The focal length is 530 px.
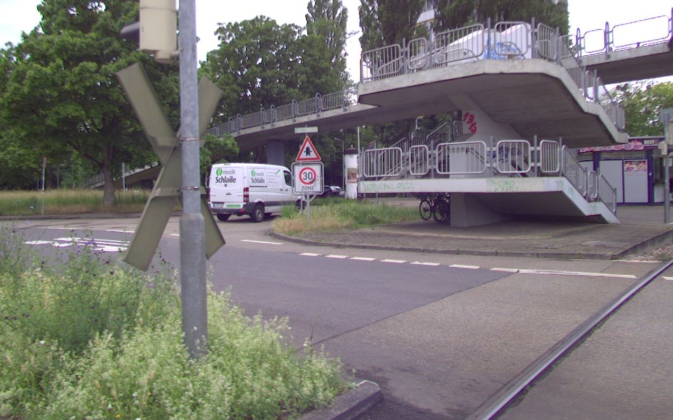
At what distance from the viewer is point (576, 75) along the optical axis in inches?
578

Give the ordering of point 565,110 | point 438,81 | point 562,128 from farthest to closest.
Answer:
point 562,128, point 565,110, point 438,81

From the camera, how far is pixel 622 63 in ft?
63.1

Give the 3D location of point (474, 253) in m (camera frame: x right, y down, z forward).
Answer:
(2.85, 0.86, 11.12)

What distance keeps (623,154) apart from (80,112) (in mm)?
26040

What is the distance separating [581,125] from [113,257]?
13.9m

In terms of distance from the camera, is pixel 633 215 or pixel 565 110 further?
pixel 633 215

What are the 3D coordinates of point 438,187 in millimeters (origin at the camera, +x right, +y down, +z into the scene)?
(2666, -578, 13940)

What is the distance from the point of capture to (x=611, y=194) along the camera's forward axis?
16704 millimetres

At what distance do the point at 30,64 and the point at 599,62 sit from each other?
2635 cm

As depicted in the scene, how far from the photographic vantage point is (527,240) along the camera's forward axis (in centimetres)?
1286

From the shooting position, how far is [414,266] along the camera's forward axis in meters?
9.82

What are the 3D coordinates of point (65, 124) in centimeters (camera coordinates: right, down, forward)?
(-1362, -415, 2623)

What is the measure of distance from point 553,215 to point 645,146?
12763 millimetres

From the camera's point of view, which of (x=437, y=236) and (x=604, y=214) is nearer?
(x=437, y=236)

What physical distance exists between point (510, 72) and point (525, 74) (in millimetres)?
380

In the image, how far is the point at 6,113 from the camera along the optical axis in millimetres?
27143

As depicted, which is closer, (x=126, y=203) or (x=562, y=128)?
(x=562, y=128)

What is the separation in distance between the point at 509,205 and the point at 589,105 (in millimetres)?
3512

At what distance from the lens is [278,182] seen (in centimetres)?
2288

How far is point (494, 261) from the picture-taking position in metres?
10.3

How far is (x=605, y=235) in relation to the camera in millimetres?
13705

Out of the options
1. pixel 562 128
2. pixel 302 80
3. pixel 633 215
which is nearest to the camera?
pixel 562 128
